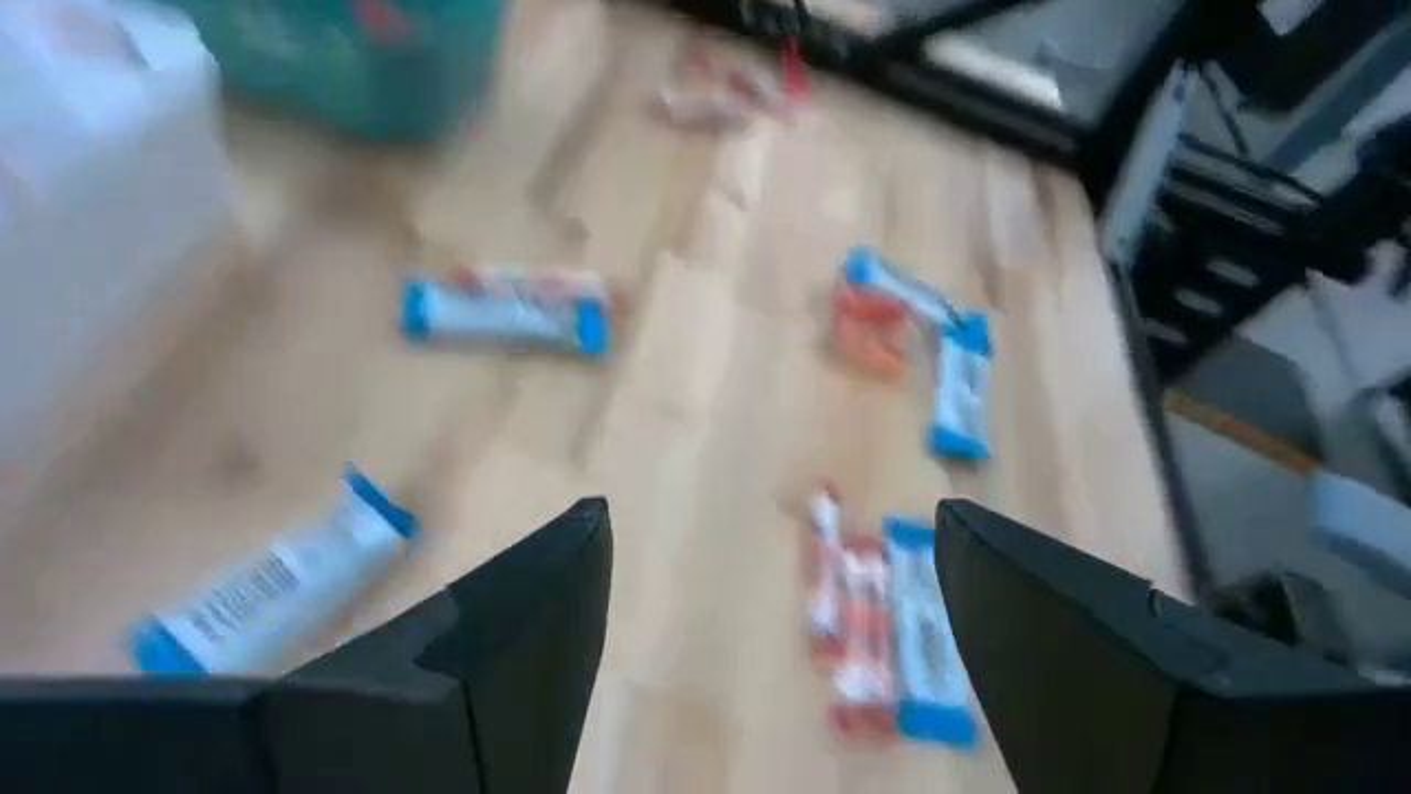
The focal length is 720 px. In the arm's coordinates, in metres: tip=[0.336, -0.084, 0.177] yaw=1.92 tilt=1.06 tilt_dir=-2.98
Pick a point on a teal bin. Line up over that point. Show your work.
Teal bin: at (375, 65)
Where the gripper would land: (573, 774)
Error right in the picture ≈ -0.144 m
Error up in the picture ≈ 0.286 m
Picture right, in the arm's axes = (cos(yaw), sin(yaw)) = (cos(1.92), sin(1.92)) = (-0.342, 0.940)
Picture up, in the arm's axes = (-sin(yaw), cos(yaw)) = (-0.940, -0.342)
Move = error right × picture right + error up × picture up = -0.144 × (-0.342, 0.940) + 0.286 × (-0.940, -0.342) = (-0.220, -0.233) m
Goal = tip + move = (0.336, -0.084) + (-0.220, -0.233) = (0.116, -0.317) m
Distance to move = √((-0.220)² + (-0.233)²) = 0.320 m
Lined up to begin with (within 0.02 m)? 0.320 ≥ 0.02, so no
